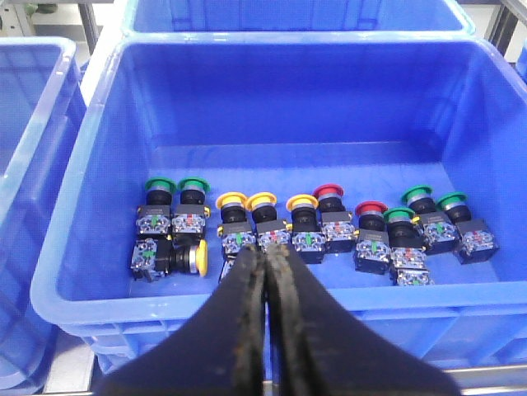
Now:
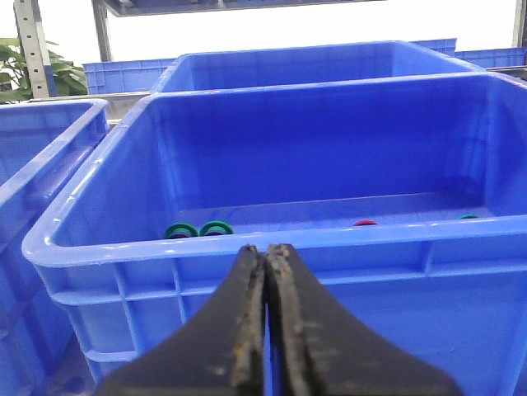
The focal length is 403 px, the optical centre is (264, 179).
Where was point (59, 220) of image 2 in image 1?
[58, 262]
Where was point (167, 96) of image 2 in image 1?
[141, 43]
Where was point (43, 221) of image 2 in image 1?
[43, 262]
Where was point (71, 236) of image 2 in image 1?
[69, 270]
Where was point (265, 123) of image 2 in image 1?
[244, 74]
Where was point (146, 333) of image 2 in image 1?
[140, 343]
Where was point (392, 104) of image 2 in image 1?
[374, 64]
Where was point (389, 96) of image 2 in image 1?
[373, 57]
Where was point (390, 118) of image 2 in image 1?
[370, 76]
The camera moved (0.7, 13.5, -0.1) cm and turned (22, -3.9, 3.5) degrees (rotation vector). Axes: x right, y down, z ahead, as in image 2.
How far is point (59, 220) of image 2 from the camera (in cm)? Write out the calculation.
Same point in image 1: (58, 262)
Lens distortion: small
Without the rotation = (58, 262) rotated by (-22, 3.9, -3.5) degrees = (70, 455)
Shift in y = 455 - 220 = 235 px
Pixels from centre = 455 - 179 = 276 px
Depth = (focal length * move down - pixels from centre * move ahead) / shift = (403 * 13.5 - 276 * (-0.1)) / 235 = (5440.5 - (-27.6)) / 235 = 5468.1 / 235 = 23.3 cm
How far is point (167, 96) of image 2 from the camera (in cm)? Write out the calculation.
Same point in image 1: (141, 43)
Lens distortion: small
Without the rotation = (141, 43) rotated by (-22, 3.9, -3.5) degrees = (173, 210)
Shift in y = 210 - 96 = 114 px
Pixels from centre = 210 - 179 = 31 px
Depth = (focal length * move down - pixels from centre * move ahead) / shift = (403 * 13.5 - 31 * (-0.1)) / 114 = (5440.5 - (-3.1)) / 114 = 5443.6 / 114 = 47.8 cm
